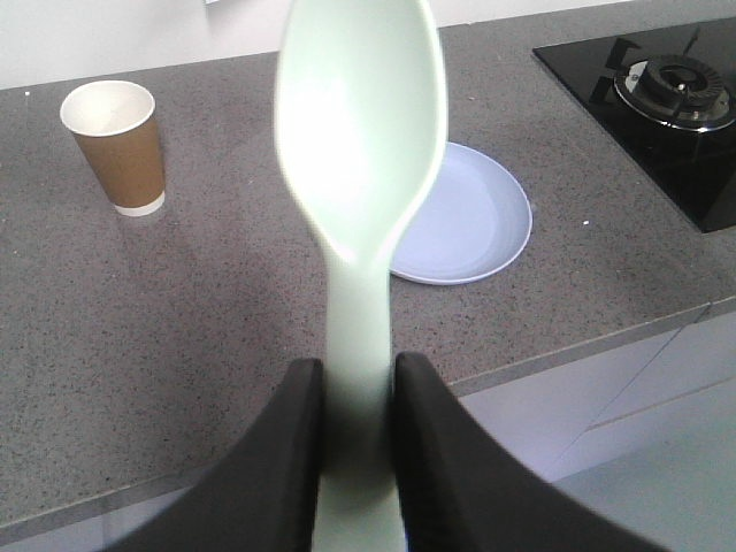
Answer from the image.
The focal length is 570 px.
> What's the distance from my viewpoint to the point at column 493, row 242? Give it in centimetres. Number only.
64.1
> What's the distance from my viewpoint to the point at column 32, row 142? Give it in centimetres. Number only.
71.5
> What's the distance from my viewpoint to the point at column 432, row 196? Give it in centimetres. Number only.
68.3
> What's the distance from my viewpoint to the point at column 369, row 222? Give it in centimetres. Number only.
13.3
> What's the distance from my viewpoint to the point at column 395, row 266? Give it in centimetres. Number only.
60.9
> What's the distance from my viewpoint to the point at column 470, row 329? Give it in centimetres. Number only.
57.7
